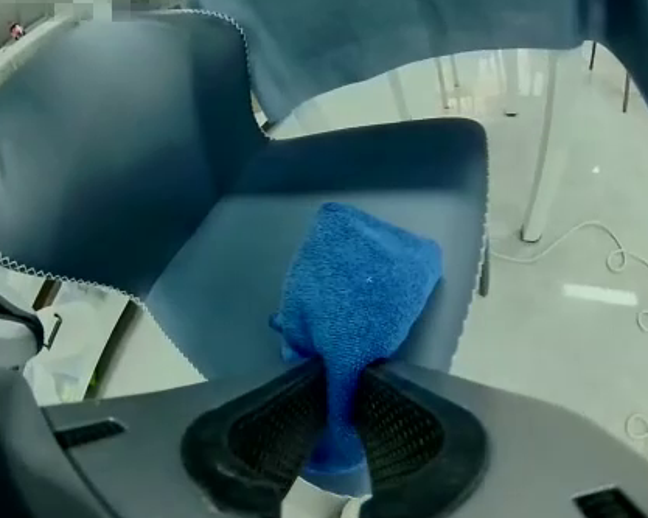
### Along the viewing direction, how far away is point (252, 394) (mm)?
around 71 mm

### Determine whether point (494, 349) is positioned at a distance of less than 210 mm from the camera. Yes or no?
no

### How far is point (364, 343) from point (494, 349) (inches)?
around 19.7 in

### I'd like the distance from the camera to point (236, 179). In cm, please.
around 38.7 cm

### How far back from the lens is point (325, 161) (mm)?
around 299 mm

